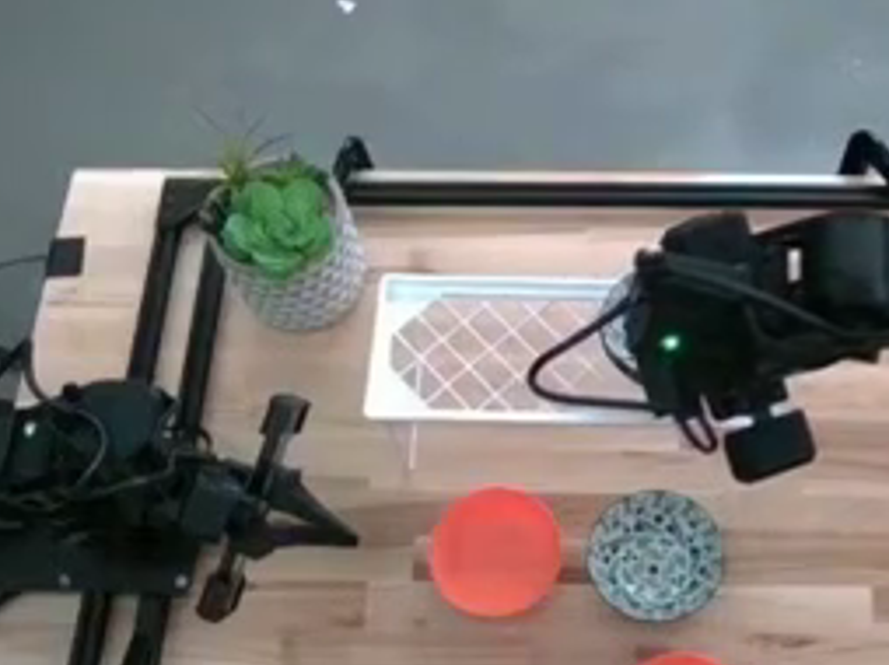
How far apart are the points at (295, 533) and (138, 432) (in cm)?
14.7
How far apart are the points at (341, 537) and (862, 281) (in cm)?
47.4
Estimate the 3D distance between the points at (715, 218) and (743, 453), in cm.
16.6
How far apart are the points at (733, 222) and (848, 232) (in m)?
0.171
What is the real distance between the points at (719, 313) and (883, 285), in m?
0.099
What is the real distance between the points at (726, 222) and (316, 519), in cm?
39.1
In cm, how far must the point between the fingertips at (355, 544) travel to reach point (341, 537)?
1.4
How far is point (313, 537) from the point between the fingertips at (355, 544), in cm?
3.3
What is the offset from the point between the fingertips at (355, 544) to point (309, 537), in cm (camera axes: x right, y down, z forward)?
-3.3, -0.7, -1.2
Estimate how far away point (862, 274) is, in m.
0.614
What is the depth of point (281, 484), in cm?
85.5
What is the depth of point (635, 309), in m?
0.694
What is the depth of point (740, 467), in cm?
78.1
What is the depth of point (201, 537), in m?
0.802
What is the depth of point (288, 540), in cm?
86.9
